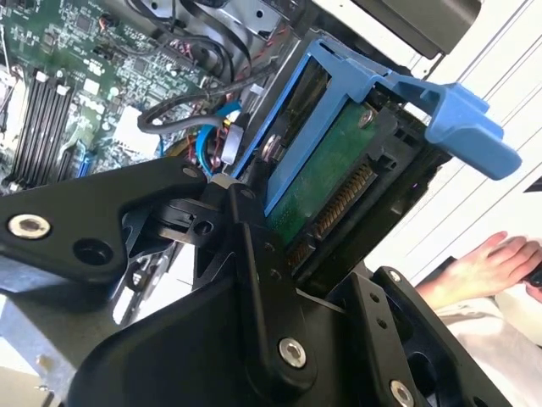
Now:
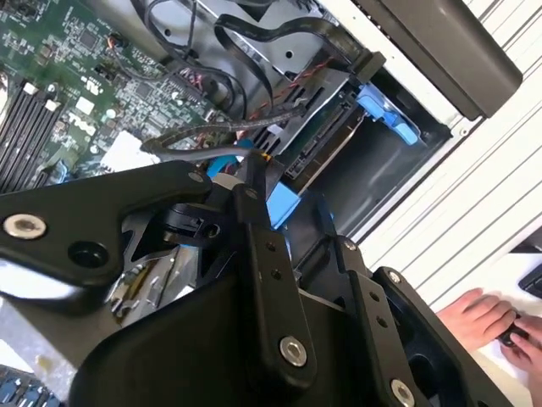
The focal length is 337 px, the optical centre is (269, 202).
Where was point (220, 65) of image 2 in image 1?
[207, 32]
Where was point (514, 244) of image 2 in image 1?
[528, 183]
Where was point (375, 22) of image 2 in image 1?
out of view
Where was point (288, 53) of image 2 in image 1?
[258, 13]
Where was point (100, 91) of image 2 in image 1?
[102, 71]
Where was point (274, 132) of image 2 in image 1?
[256, 92]
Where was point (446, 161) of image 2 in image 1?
hidden
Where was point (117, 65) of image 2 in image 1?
[112, 45]
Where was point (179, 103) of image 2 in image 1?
[174, 73]
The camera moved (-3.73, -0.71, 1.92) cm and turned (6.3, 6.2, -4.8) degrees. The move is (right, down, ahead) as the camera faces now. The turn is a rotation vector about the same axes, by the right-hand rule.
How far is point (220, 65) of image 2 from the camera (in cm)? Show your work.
Same point in image 1: (207, 32)
Lens distortion: small
With the camera's turn undone = (207, 32) rotated by (-6.3, -6.2, 4.8) degrees = (185, 67)
Shift in x = 185 - 220 = -35 px
Pixels from centre = 185 - 269 = -84 px
Depth = (focal length · move right - pixels from centre · move ahead) / shift = (337 · (-3.73) - (-84) · 1.92) / (-35) = (-1257.01 - (-161.28)) / (-35) = -1095.73 / (-35) = 31.3 cm
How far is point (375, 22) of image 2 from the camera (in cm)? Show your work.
Same point in image 1: out of view, so can't triangulate
Depth by eye ≈ 16.4 cm
